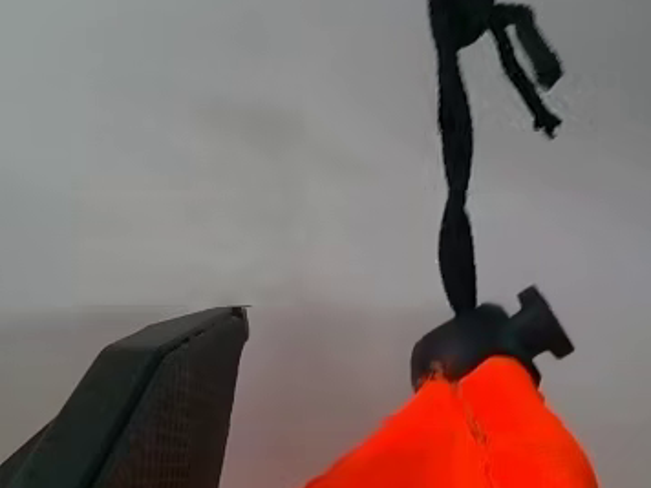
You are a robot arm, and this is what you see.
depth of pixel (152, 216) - 133 mm
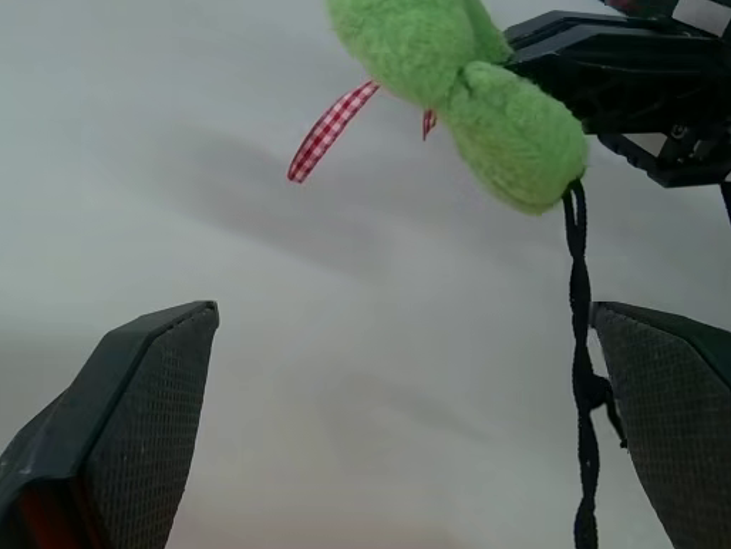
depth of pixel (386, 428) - 166 mm
